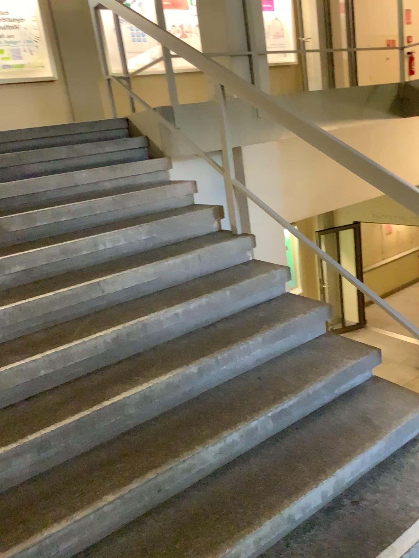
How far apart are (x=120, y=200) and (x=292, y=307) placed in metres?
1.27

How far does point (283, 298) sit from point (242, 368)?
583 millimetres

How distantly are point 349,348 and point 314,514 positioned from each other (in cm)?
85

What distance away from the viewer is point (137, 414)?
6.22ft

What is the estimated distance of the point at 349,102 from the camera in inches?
181

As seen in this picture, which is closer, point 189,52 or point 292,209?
point 189,52

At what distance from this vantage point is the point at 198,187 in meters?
4.00

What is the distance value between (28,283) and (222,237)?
3.67ft

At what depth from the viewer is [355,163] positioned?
2.03 m

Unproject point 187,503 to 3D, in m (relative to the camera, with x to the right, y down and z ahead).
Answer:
(-0.07, 0.82, 1.65)

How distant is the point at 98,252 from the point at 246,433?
1.25 metres

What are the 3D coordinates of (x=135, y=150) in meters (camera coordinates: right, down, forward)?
(-0.54, -0.90, 3.41)

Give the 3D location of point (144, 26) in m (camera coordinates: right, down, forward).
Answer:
(-0.41, -1.57, 2.96)

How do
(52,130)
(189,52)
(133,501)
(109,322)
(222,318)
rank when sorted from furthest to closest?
(52,130)
(189,52)
(222,318)
(109,322)
(133,501)

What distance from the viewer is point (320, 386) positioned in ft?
6.74

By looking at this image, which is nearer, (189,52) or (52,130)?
(189,52)

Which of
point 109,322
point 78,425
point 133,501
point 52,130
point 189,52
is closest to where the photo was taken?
point 133,501

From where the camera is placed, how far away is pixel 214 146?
11.9 feet

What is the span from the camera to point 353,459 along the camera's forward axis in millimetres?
1793

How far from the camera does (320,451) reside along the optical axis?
1.83m

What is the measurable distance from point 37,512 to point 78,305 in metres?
0.97

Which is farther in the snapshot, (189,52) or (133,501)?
(189,52)

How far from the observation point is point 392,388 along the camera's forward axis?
2.20 meters
